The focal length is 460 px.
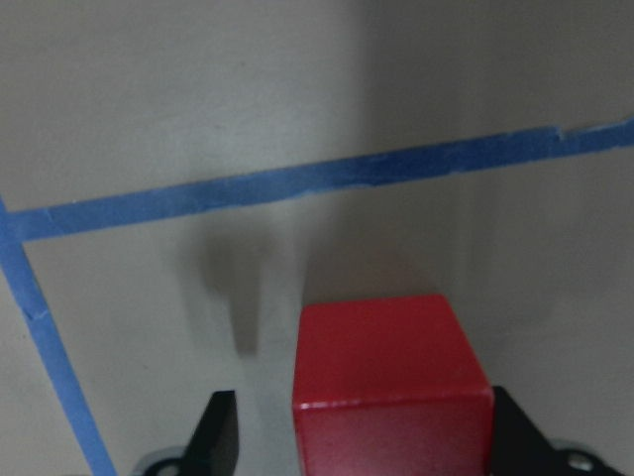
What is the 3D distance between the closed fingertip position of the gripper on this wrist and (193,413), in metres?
0.063

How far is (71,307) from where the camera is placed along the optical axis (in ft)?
0.519

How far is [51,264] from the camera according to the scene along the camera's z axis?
152 mm

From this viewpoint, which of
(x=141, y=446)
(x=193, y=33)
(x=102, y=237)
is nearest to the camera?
(x=193, y=33)

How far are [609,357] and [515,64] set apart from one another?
11.0 cm

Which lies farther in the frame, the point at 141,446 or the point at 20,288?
the point at 141,446

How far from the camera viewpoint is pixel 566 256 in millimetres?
150

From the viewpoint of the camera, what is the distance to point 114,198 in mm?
144

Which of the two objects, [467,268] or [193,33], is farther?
[467,268]

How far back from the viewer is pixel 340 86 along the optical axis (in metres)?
0.132

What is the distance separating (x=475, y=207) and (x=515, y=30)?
0.168ft

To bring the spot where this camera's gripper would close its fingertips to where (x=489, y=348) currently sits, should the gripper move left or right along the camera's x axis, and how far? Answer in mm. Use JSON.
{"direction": "right", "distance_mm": 48}

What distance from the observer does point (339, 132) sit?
0.447ft

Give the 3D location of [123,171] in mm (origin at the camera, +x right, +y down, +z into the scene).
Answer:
(-60, -21, 141)

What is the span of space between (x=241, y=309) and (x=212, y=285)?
1.3 centimetres

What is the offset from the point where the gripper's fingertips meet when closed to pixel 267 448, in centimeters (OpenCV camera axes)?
(-3.3, 2.5, 2.1)

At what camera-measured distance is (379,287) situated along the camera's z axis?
155mm

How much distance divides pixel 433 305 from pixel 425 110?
0.199 ft

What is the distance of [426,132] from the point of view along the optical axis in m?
0.136

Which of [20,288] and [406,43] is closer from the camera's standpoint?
[406,43]

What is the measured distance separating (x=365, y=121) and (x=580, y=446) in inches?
6.03

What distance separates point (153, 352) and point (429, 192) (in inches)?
4.37

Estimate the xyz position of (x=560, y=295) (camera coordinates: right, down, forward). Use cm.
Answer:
(8.2, 1.9, 15.6)

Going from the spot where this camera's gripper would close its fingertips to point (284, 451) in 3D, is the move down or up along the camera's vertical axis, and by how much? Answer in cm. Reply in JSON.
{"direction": "down", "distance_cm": 2.6}

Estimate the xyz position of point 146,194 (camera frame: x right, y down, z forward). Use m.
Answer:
(-0.054, -0.014, 0.143)

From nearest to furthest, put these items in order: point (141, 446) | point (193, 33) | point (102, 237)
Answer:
point (193, 33) < point (102, 237) < point (141, 446)

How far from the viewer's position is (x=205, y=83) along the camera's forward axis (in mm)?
131
